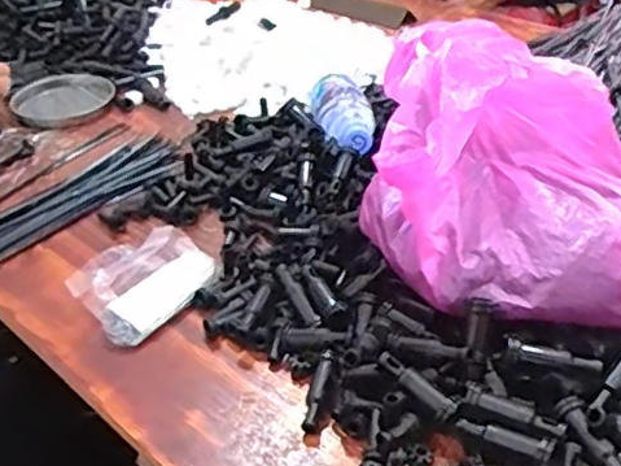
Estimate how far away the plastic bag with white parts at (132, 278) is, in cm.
67.4
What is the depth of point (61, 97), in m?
1.014
